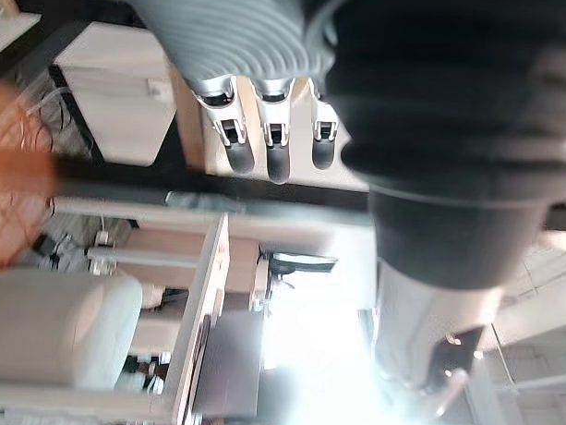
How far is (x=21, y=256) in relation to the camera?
40.92 inches

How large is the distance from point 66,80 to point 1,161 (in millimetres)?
1076

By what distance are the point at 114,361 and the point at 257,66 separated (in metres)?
1.209

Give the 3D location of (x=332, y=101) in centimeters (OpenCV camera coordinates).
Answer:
(1.2, -2.6, 6.5)

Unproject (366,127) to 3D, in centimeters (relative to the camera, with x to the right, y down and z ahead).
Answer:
(1.8, -1.9, 6.1)

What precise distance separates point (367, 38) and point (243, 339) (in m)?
1.049

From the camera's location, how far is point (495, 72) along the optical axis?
4.6 centimetres

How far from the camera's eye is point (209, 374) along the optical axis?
0.901 meters

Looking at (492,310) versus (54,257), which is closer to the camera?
(492,310)

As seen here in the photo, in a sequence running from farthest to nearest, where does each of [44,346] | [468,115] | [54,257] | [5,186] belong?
[54,257]
[44,346]
[5,186]
[468,115]

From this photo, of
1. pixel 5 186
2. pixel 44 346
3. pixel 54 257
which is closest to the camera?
pixel 5 186

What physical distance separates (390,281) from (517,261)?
1.06 inches

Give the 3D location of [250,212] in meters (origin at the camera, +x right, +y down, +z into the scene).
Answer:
(-0.019, 0.000, 0.168)

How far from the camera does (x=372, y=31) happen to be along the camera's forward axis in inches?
2.02

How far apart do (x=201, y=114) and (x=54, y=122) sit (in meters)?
1.271

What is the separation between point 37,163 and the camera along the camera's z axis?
16.0 cm

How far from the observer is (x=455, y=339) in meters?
0.069

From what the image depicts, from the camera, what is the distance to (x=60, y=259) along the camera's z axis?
1256 millimetres

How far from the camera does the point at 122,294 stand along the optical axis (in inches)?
40.34

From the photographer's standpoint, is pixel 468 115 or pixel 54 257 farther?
pixel 54 257

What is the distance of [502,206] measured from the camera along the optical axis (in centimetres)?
5.1

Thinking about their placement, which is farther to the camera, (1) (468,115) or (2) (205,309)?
(2) (205,309)

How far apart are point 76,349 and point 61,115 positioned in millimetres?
836
